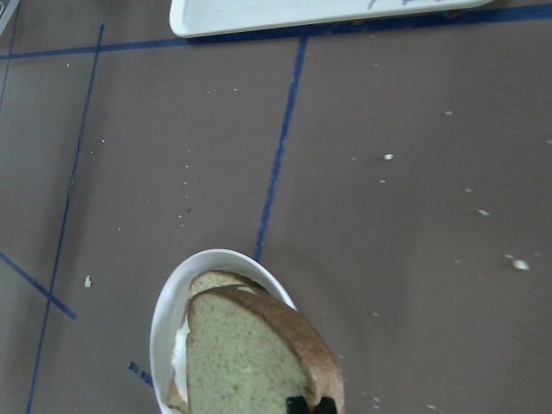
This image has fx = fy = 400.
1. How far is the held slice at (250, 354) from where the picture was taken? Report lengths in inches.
7.3
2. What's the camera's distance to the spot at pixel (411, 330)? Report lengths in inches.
11.2
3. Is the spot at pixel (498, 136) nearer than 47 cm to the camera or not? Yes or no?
Yes.
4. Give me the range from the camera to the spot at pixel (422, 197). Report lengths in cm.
28.8
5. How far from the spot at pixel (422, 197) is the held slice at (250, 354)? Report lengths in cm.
17.3
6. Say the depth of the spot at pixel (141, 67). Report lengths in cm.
53.1
